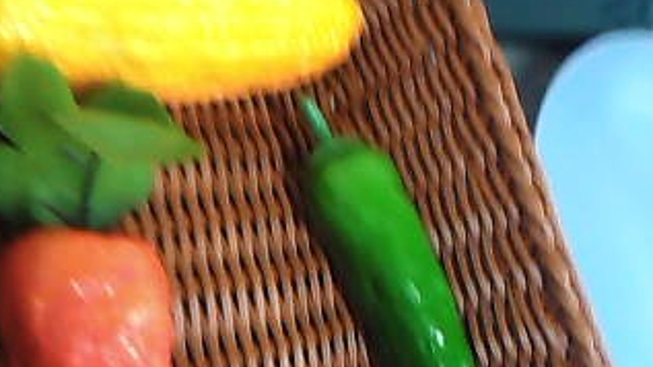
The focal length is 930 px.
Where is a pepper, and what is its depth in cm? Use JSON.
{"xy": [359, 201], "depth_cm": 29.3}
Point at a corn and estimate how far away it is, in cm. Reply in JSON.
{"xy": [184, 19], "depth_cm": 25.8}
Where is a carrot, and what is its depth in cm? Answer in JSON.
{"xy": [83, 304], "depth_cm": 22.6}
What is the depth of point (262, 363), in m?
0.29
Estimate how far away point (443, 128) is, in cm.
32.0
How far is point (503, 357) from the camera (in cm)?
31.2
